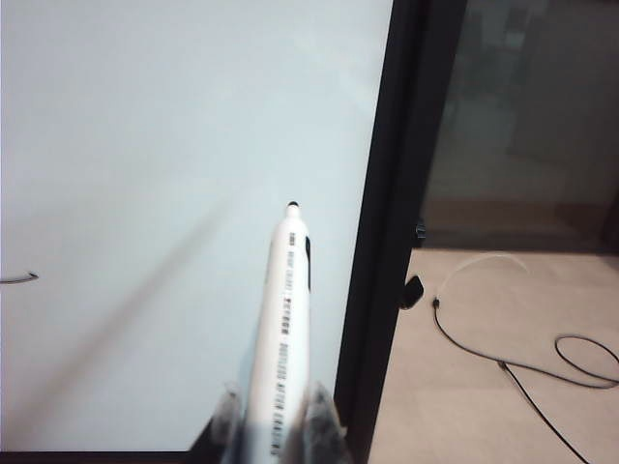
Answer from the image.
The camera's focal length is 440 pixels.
### What's the distance to the pen @ [282, 329] from the camera position?
A: 25.9 centimetres
B: 39.5 centimetres
C: 11.1 centimetres
D: 16.9 centimetres
C

### What's the distance to the whiteboard @ [145, 145] from the camera position?
A: 41.3 centimetres
B: 62.3 centimetres
C: 94.1 centimetres
D: 27.3 centimetres
D

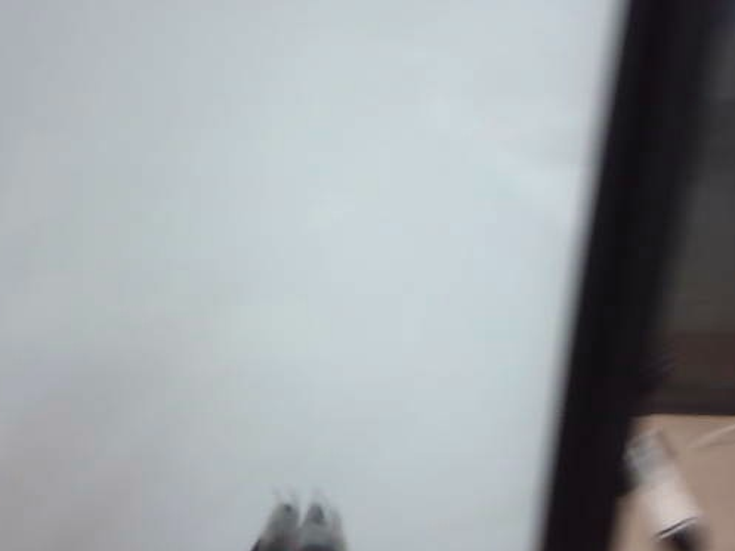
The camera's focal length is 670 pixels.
### What's the distance to the pen @ [664, 494] from the camera position?
A: 10.1 centimetres
B: 17.7 centimetres
C: 30.9 centimetres
C

### What's the distance to point [457, 192] from the camera position?
A: 19.1 centimetres
B: 7.3 centimetres
C: 11.8 centimetres
D: 30.8 centimetres
D

